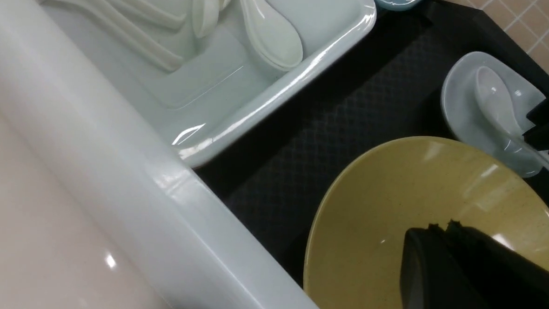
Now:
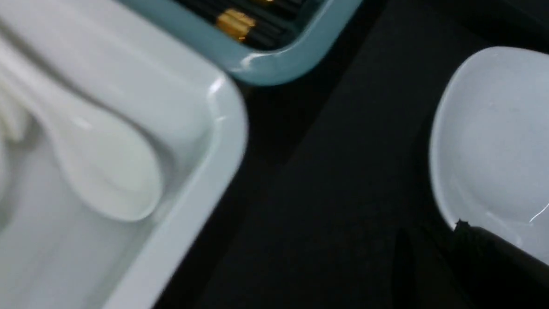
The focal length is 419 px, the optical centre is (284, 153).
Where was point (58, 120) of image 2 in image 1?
[251, 8]
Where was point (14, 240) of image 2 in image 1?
[201, 62]
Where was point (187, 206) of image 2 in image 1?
[345, 33]
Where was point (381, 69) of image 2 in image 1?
[419, 60]
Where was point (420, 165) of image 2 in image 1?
[434, 115]
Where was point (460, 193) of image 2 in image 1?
[457, 126]
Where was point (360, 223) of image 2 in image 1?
[394, 131]
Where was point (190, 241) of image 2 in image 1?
[345, 45]
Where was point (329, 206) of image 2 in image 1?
[378, 116]
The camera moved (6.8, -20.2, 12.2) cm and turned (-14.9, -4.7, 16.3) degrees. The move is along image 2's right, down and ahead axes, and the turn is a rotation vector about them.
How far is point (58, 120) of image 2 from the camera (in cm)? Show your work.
Same point in image 1: (251, 8)
Lens distortion: small
With the camera's turn undone = (251, 8) rotated by (14.9, 4.7, -16.3) degrees = (222, -113)
Parallax in y = -113 - 120 = -233 px
Pixels from centre = -113 - 153 = -266 px
Depth = (focal length · move down - pixels from centre · move ahead) / parallax = (419 · (-20.2) - (-266) · 12.2) / (-233) = (-8463.8 - (-3245.2)) / (-233) = -5218.6 / (-233) = 22.4 cm
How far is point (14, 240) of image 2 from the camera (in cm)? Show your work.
Same point in image 1: (201, 62)
Lens distortion: small
With the camera's turn undone = (201, 62) rotated by (14.9, 4.7, -16.3) degrees = (190, -32)
Parallax in y = -32 - 240 = -272 px
Pixels from centre = -32 - 153 = -185 px
Depth = (focal length · move down - pixels from centre · move ahead) / parallax = (419 · (-20.2) - (-185) · 12.2) / (-272) = (-8463.8 - (-2257)) / (-272) = -6206.8 / (-272) = 22.8 cm
